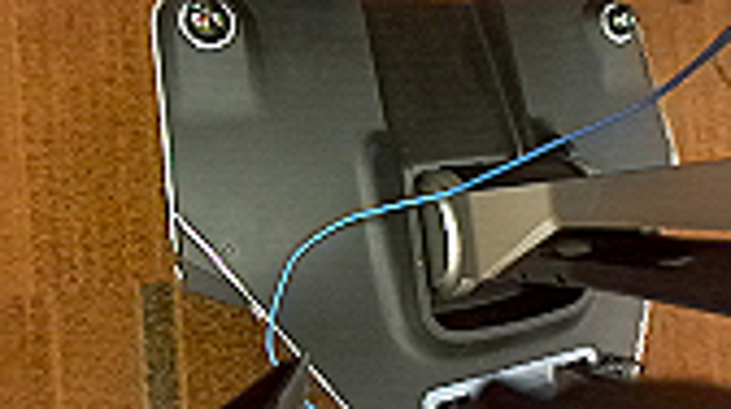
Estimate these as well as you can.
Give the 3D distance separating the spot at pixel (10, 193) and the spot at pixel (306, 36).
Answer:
Roughly 53.2 cm.
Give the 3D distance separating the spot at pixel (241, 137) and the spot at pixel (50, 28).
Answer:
Roughly 48.5 cm.
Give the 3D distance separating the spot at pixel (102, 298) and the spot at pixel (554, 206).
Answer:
Roughly 66.8 cm.
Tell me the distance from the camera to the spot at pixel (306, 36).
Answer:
Roughly 43.9 cm.
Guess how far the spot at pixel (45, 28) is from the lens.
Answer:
Roughly 62.5 cm.
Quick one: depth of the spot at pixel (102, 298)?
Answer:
Roughly 62.4 cm.
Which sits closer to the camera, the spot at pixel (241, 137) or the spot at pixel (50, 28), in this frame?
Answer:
The spot at pixel (241, 137).
